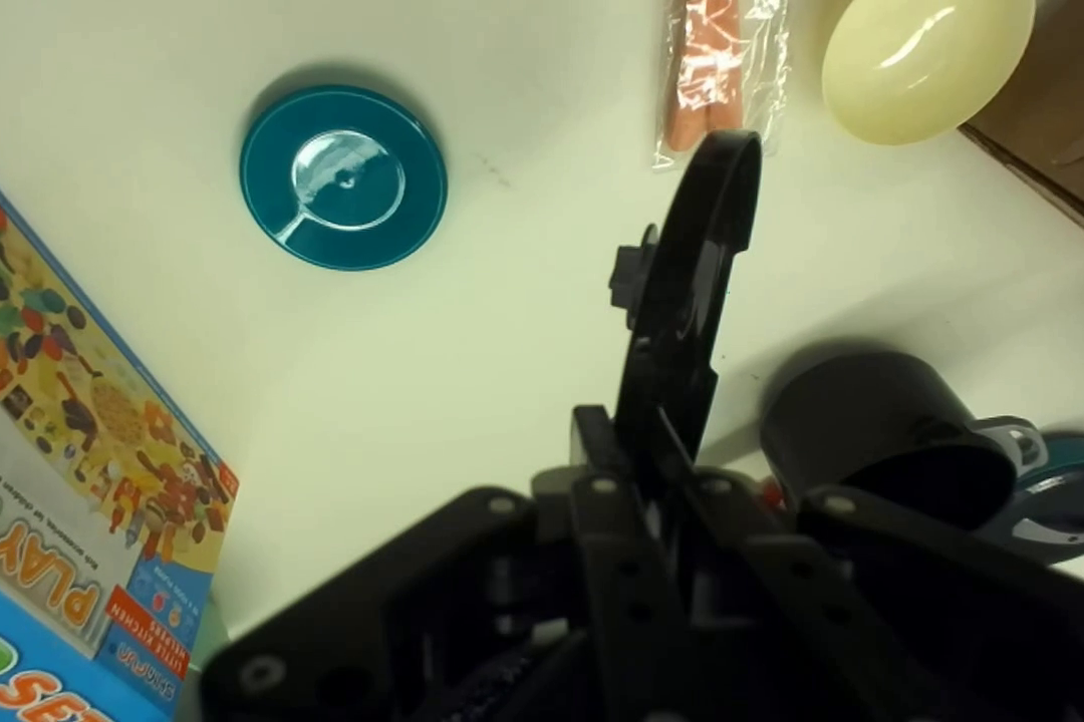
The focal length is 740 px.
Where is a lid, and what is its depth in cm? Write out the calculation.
Pixel: (342, 173)
Opposite edges: (241, 178), (446, 178)
Size in pixels = 446 − 241 = 205 px
Real size ≈ 9.8 cm
Distance = focal length × real size ÷ size in pixels = 740 × 9.8 ÷ 205 = 35.4 cm
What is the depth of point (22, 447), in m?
0.328
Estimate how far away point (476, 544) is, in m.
0.111
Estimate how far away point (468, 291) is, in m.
0.407
